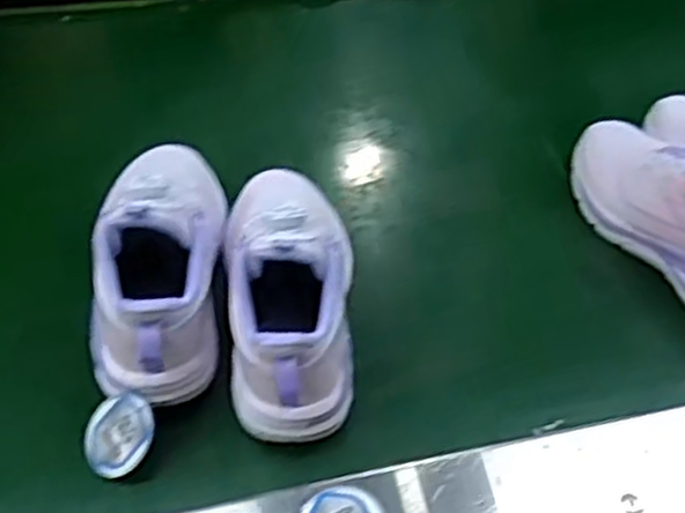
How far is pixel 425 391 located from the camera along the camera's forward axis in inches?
23.20

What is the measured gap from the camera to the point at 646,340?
0.645m

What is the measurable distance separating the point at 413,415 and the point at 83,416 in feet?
0.691

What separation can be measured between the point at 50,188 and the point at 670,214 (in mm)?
645

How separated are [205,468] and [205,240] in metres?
0.142

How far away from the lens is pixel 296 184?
65.0 centimetres

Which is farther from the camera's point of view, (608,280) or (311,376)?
(608,280)

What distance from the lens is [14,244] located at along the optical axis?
93.9 cm

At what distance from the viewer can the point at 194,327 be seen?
0.544 metres

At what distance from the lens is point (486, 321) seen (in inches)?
25.30

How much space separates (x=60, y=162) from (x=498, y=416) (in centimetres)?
58.7

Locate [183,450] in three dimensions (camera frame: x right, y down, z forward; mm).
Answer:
(-99, 121, 543)

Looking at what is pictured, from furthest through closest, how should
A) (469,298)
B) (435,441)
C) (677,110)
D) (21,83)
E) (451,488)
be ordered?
(21,83), (677,110), (469,298), (435,441), (451,488)

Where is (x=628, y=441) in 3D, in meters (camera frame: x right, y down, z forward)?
(0.179, 0.116, 0.532)

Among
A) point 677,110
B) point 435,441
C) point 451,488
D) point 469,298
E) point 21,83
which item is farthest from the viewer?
point 21,83

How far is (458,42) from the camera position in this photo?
878mm

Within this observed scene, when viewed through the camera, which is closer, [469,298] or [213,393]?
[213,393]

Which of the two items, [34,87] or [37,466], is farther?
[34,87]

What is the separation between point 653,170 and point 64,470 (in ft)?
1.543

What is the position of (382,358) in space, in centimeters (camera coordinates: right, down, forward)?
(2.8, 7.2, 60.4)

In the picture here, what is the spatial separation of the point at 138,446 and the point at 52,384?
0.252ft

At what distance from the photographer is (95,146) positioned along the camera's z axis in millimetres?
955

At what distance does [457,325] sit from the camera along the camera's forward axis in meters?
0.636
